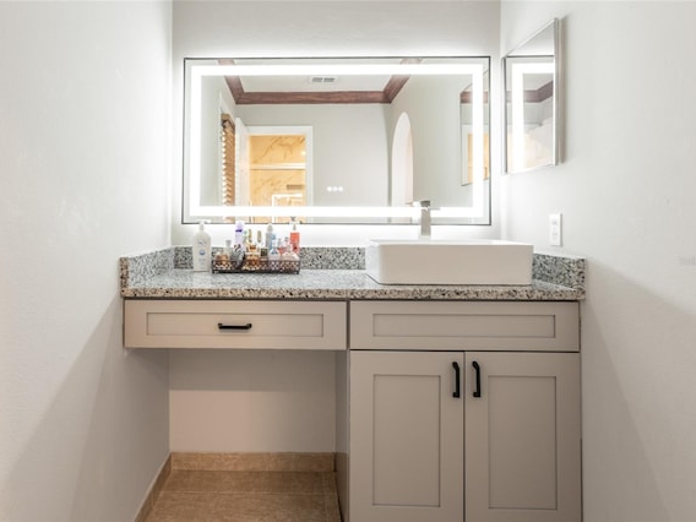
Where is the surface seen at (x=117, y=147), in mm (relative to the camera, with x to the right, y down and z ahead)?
(-701, -344, 1470)

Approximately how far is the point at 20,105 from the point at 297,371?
1.49 metres

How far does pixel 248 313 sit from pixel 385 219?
89 cm

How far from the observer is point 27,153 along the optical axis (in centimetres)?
98

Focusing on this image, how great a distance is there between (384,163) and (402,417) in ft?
3.71

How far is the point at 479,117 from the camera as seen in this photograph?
219cm

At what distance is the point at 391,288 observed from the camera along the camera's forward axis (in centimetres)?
155

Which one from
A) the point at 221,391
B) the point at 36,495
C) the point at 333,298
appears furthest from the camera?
the point at 221,391

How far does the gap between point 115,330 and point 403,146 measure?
1400 millimetres

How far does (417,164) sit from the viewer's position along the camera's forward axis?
2198mm

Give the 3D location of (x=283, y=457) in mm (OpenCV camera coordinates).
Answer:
(-281, 856, 2138)

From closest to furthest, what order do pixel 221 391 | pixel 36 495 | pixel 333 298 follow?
1. pixel 36 495
2. pixel 333 298
3. pixel 221 391

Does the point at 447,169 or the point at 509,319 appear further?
the point at 447,169

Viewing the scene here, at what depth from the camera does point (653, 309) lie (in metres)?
1.24

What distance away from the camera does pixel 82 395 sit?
1239 millimetres

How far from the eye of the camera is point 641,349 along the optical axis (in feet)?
4.24

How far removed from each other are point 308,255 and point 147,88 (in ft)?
2.93

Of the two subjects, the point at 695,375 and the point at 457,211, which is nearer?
the point at 695,375

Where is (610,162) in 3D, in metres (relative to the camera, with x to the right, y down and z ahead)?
(0.73, -0.27, 1.39)

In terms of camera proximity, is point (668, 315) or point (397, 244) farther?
point (397, 244)

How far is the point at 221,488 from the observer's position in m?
1.99

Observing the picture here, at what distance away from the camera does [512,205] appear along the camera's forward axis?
6.86 ft

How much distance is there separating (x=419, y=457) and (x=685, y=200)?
1009 millimetres
